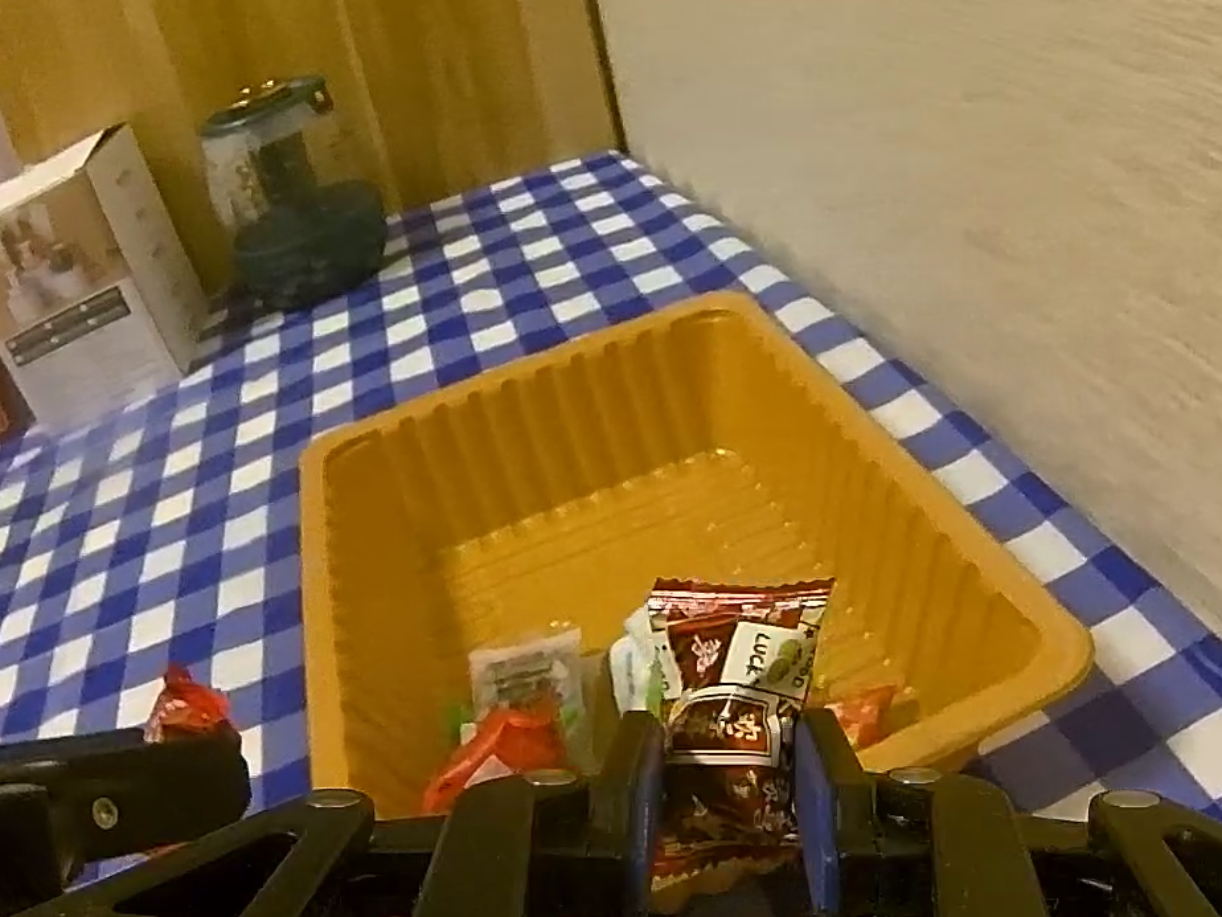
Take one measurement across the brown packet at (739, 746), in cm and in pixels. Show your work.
Physical span ≈ 4.1 cm
Opposite edges: (739, 586), (739, 856)
Span in pixels = 856 − 586 = 270 px
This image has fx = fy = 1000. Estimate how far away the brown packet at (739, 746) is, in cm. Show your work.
Distance = focal length × physical span / span in pixels = 1000 × 4.1 / 270 = 15.2 cm
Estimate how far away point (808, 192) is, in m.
0.543
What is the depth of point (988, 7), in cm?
32.7
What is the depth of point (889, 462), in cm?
33.9
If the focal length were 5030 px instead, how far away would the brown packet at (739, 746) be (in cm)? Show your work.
Distance = focal length × physical span / span in pixels = 5030 × 4.1 / 270 = 76.4 cm
